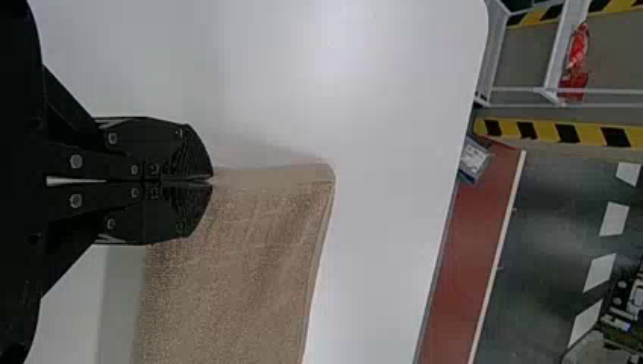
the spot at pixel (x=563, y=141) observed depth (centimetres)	166.9
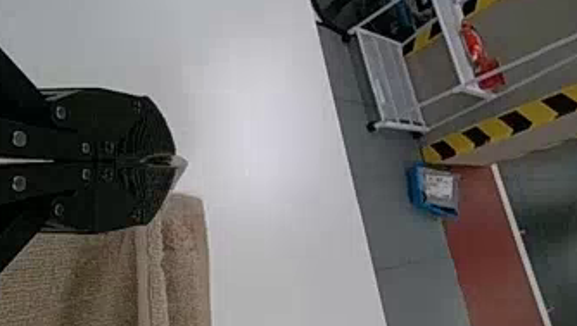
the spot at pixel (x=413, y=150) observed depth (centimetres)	200.5
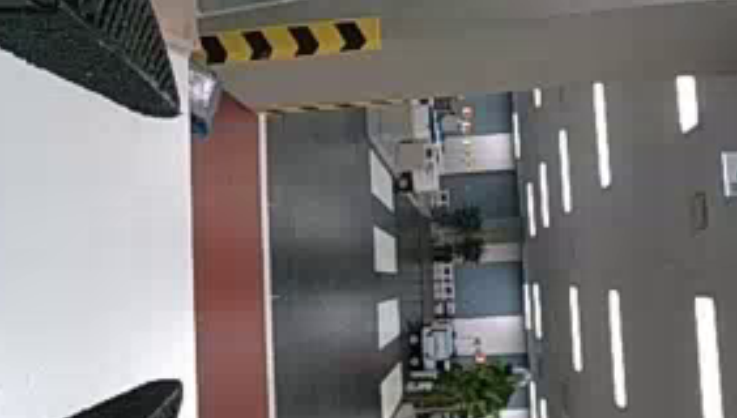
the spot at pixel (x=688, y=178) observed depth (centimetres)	393.7
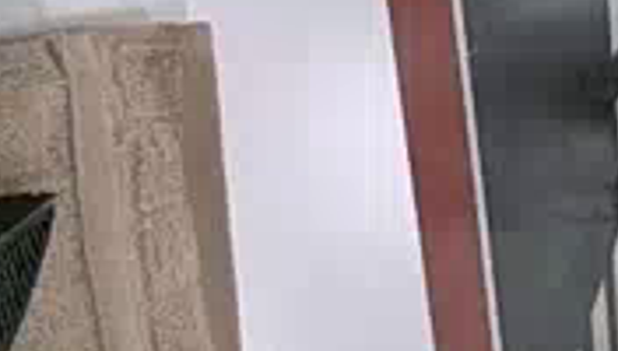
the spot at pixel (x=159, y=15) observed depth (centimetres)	25.9
